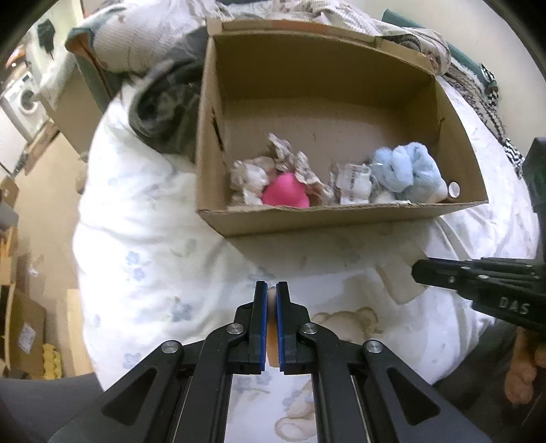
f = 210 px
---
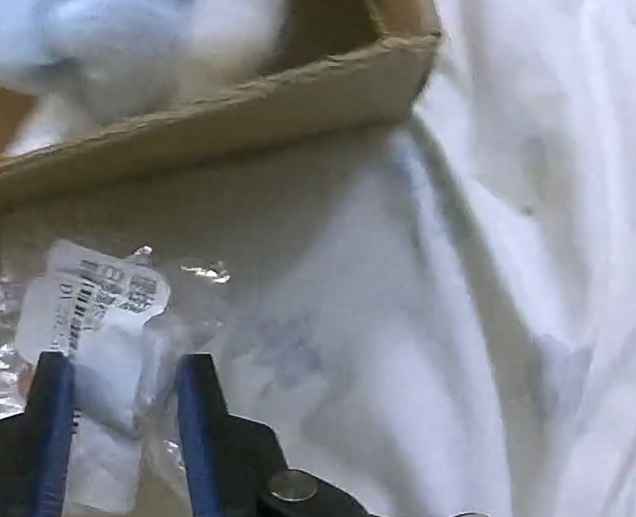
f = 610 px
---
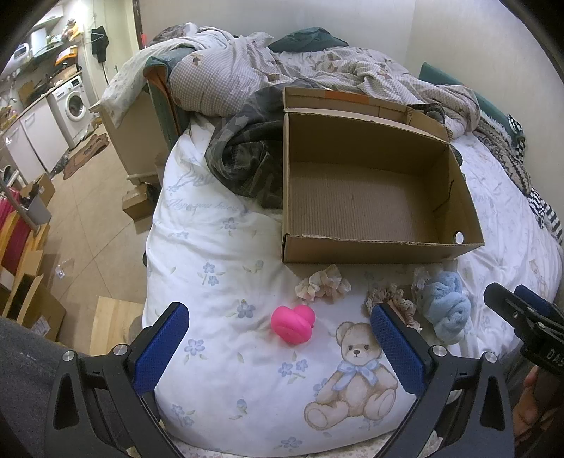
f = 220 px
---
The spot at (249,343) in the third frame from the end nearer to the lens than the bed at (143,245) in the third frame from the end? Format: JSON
{"result": true}
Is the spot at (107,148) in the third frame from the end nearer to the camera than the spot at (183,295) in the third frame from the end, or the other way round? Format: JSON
{"result": "spot at (183,295) in the third frame from the end"}
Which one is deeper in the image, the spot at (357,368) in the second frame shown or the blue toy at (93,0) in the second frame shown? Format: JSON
{"result": "spot at (357,368) in the second frame shown"}
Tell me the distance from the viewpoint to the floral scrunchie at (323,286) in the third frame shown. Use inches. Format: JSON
{"result_in": 9.8}
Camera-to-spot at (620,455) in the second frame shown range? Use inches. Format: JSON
{"result_in": 6.2}
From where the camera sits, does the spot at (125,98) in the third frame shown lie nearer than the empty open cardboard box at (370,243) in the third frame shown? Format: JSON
{"result": false}
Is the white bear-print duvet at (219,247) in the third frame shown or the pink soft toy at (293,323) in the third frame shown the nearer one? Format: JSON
{"result": "pink soft toy"}
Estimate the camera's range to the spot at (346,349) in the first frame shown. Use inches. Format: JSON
{"result_in": 2.7}
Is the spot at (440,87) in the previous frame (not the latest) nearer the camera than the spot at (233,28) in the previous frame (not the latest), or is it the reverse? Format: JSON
{"result": "spot at (233,28) in the previous frame (not the latest)"}
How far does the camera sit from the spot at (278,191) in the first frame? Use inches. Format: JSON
{"result_in": 7.0}
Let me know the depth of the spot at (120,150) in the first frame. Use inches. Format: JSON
{"result_in": 9.0}
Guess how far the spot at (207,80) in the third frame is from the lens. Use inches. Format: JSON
{"result_in": 15.0}
